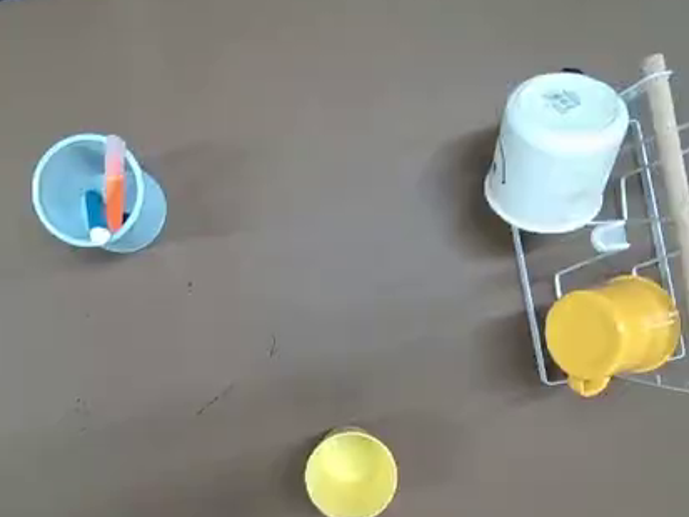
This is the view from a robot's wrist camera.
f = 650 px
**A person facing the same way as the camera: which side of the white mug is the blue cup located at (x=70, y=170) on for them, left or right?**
left

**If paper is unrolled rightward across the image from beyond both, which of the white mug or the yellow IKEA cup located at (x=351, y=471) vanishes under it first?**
the yellow IKEA cup

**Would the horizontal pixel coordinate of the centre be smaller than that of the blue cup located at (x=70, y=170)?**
no

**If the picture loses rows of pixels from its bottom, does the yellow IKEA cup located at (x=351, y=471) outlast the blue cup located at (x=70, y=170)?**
no

